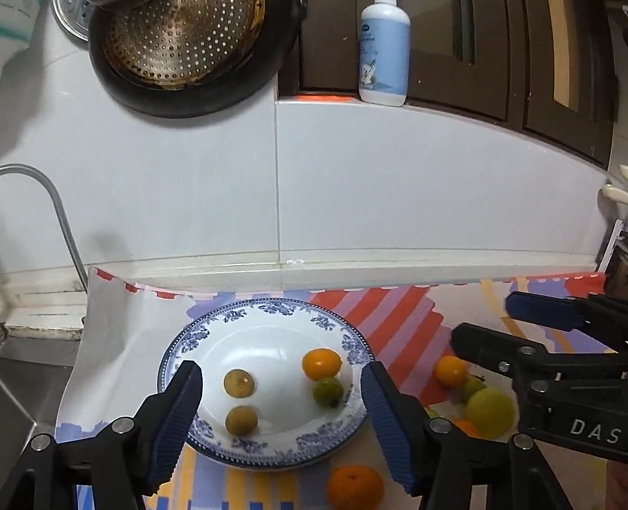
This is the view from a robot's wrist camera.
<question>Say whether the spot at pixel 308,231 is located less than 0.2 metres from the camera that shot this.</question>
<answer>No</answer>
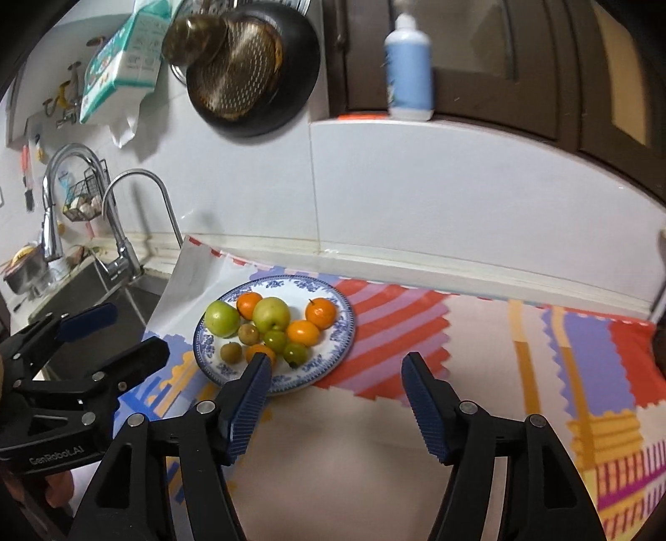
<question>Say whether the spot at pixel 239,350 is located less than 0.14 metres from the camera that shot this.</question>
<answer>No</answer>
